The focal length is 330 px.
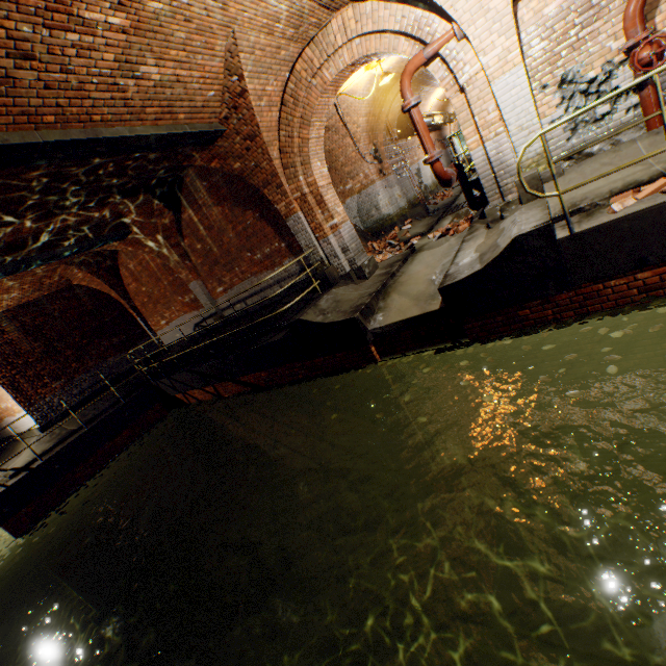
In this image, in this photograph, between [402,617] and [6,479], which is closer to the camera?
[402,617]

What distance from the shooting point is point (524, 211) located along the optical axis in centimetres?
532

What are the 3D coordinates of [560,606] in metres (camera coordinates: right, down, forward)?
(3.53, 4.24, 5.17)

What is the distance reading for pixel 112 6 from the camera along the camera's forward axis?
144 inches

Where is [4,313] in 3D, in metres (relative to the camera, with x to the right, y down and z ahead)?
(-10.88, -0.64, 11.03)

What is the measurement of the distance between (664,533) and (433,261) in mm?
5922

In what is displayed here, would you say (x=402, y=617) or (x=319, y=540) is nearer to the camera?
(x=402, y=617)

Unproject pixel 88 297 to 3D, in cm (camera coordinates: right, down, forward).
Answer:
(-953, -140, 1301)

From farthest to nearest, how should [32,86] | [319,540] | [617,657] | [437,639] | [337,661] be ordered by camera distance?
[319,540], [337,661], [437,639], [617,657], [32,86]

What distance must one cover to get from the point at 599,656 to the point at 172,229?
515 inches

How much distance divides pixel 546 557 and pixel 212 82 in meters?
9.95

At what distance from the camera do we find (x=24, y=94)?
3.83 metres

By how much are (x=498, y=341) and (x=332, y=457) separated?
5.84 meters

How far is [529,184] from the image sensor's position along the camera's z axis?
5570 mm

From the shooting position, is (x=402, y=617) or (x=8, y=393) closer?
(x=402, y=617)

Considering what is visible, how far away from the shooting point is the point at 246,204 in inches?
355

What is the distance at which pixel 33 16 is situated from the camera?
3.28 m

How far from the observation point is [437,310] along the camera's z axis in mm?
5781

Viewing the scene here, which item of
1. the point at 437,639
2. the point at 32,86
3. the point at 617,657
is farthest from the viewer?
the point at 437,639

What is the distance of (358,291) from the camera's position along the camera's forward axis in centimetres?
781

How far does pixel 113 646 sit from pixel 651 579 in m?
11.9

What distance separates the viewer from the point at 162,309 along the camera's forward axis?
1333cm

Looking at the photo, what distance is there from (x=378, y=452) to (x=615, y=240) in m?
6.30
